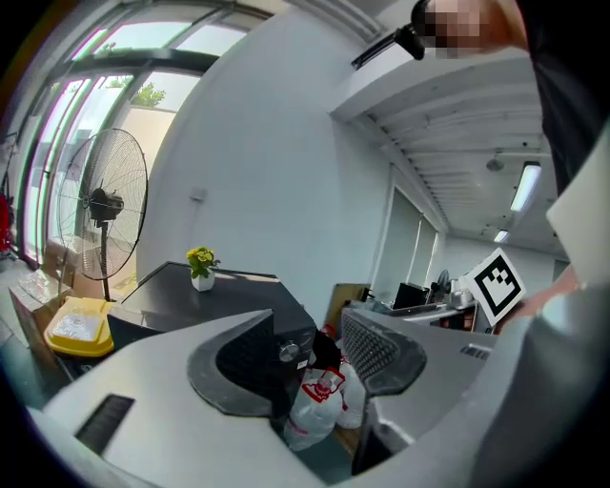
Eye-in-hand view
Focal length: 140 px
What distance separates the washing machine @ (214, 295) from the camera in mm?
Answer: 433 millimeters or so.
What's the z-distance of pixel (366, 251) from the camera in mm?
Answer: That's 1673 millimeters.
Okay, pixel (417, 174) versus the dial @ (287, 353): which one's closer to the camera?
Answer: The closer one is the dial @ (287, 353).
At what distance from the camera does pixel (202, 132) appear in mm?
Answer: About 704 millimeters from the camera.
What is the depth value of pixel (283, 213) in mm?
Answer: About 1094 millimeters from the camera.
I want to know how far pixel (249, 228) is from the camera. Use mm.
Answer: It's about 985 millimeters away.
